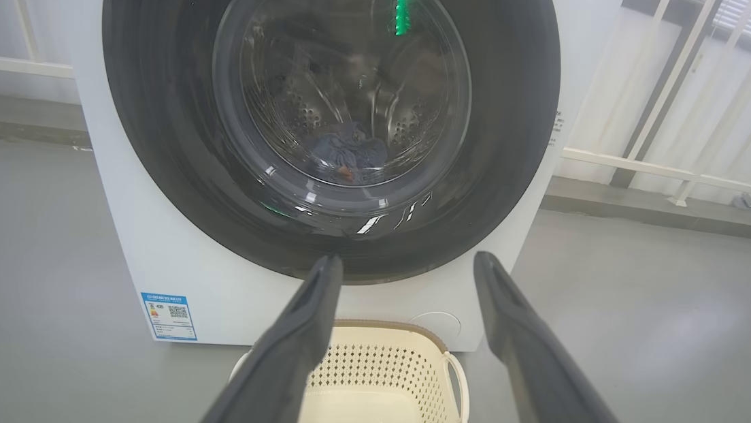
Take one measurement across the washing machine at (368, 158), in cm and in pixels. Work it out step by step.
True size ~ 57.5 cm
Edge pixels: (96, 158), (557, 158)
Size in pixels = 557 - 96 = 461 px
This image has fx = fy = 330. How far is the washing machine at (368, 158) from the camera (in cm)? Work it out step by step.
Distance = focal length * true size / size in pixels = 330 * 57.5 / 461 = 41.2 cm
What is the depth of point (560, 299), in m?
0.882
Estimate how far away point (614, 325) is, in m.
0.831
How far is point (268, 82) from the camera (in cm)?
41.0
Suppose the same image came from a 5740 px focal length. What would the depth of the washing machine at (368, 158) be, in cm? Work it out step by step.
Distance = focal length * true size / size in pixels = 5740 * 57.5 / 461 = 715.9 cm
